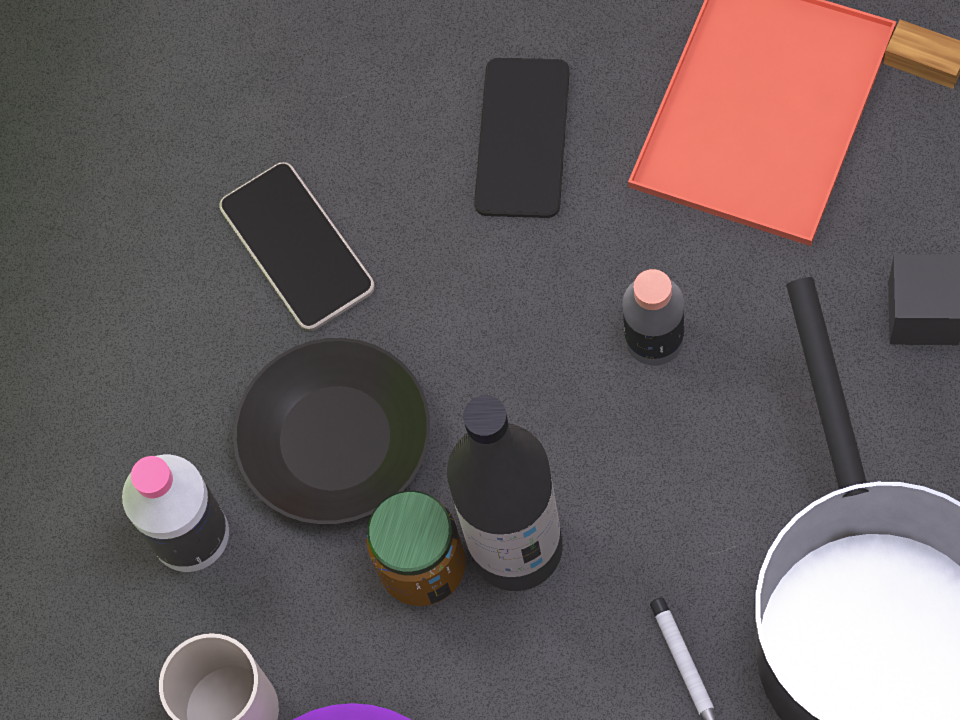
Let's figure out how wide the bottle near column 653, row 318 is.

Approximately 0.05 m

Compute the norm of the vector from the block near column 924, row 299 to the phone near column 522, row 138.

Approximately 0.38 m

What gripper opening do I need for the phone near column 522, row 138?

Approximately 0.07 m

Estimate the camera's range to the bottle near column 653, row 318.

Approximately 1.81 m

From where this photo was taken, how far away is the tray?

Approximately 1.96 m

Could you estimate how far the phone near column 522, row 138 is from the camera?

Approximately 1.97 m

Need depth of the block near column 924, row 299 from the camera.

Approximately 1.82 m

